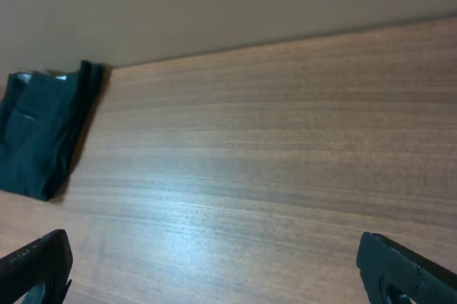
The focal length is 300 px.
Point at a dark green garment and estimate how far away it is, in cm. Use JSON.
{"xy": [30, 138], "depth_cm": 55.7}
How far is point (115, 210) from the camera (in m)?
0.44
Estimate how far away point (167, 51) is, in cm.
50.9
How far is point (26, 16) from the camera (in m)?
0.48
